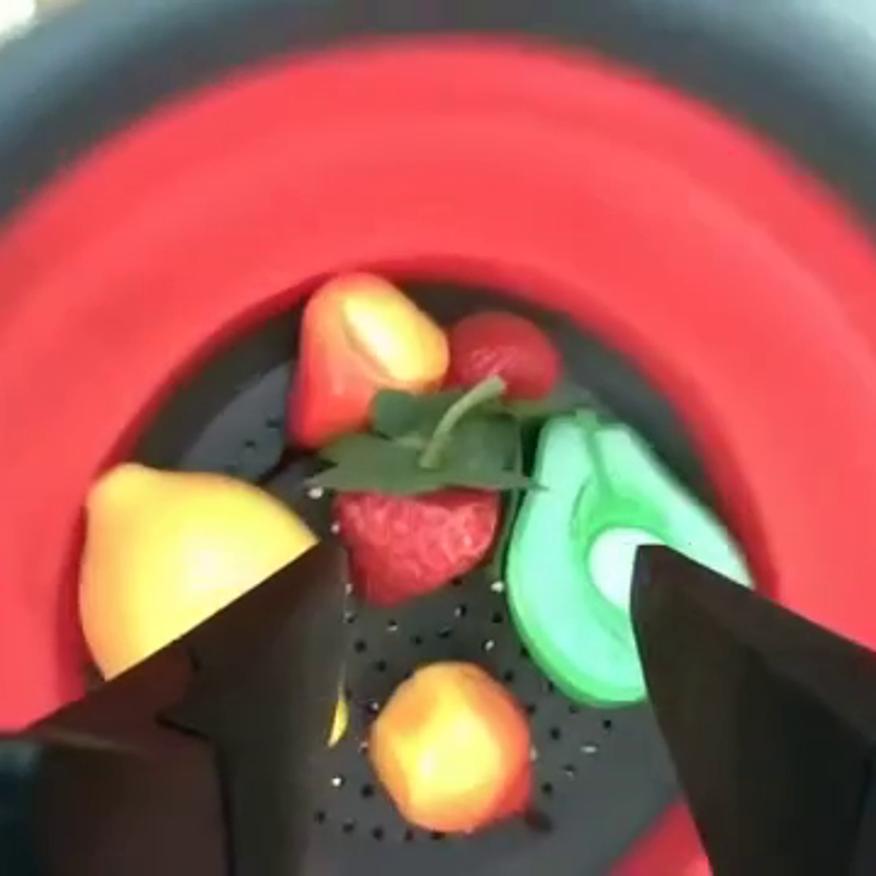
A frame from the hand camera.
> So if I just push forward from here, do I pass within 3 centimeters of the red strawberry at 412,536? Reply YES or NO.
YES
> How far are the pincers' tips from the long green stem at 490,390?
approximately 4.8 centimeters
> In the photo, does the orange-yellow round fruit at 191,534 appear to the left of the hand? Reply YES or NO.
YES
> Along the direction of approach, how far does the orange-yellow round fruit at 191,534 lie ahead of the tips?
approximately 2.6 centimeters
